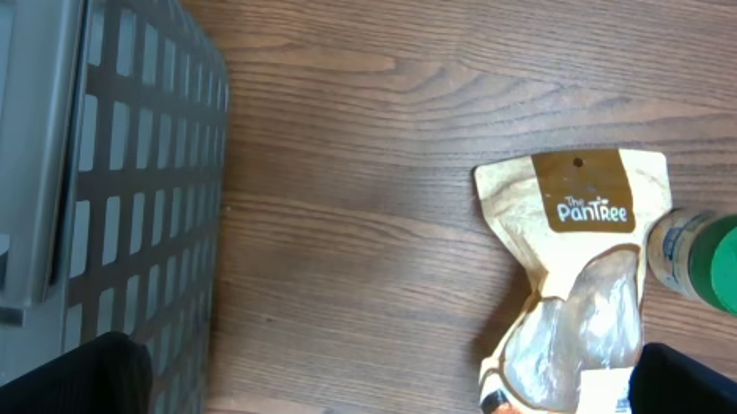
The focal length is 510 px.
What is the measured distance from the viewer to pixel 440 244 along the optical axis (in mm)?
407

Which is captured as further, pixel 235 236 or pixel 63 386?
pixel 235 236

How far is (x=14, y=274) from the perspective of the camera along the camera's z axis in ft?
0.433

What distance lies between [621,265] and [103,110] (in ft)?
1.119

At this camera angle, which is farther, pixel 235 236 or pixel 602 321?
pixel 235 236

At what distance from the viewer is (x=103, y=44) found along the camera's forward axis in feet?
0.517

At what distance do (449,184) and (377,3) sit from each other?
15.4cm

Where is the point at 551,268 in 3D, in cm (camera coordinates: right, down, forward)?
(12.5, 4.2, 34.7)

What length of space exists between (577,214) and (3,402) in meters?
0.348

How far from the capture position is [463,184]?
403 millimetres

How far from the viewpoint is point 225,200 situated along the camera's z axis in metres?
0.413

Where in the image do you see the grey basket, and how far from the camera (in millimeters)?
(40, 136), 130 millimeters

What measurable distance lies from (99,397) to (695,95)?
1.459 ft

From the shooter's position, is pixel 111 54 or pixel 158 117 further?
pixel 158 117

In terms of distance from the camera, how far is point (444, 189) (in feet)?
1.326

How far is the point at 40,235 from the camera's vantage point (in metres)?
0.133

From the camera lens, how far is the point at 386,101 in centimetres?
40.2

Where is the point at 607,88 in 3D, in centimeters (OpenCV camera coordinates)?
(18.9, -9.3, 39.3)
